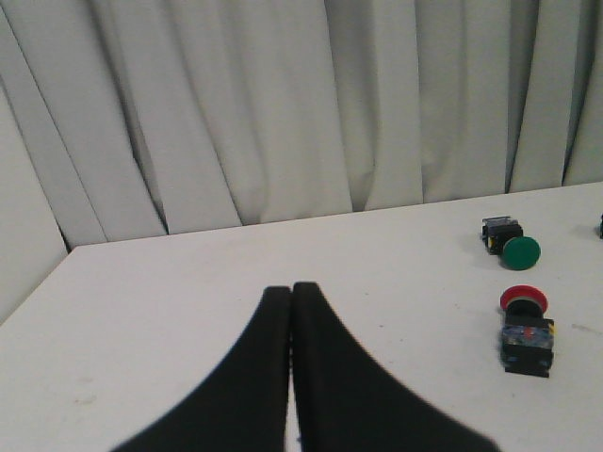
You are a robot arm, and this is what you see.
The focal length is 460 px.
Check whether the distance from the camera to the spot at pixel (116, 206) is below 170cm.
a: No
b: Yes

b

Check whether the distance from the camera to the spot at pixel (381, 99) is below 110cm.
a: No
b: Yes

b

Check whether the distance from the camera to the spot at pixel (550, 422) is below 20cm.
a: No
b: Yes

a

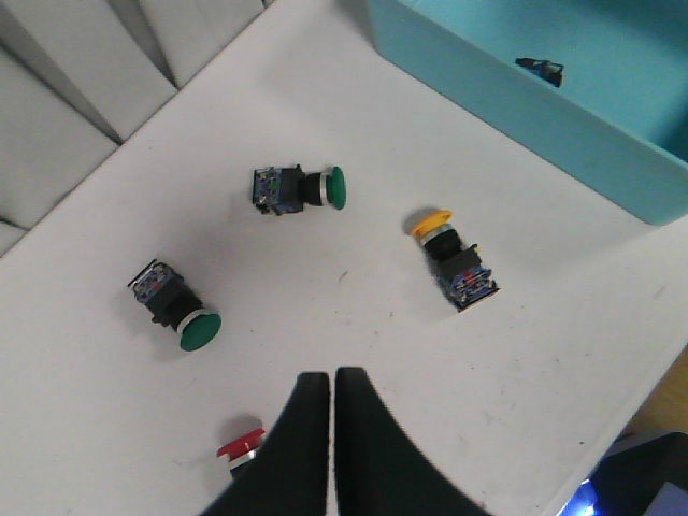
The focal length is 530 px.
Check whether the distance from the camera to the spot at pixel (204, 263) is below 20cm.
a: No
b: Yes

a

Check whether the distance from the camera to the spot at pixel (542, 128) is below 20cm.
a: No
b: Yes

a

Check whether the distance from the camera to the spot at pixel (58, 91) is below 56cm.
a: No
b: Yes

b

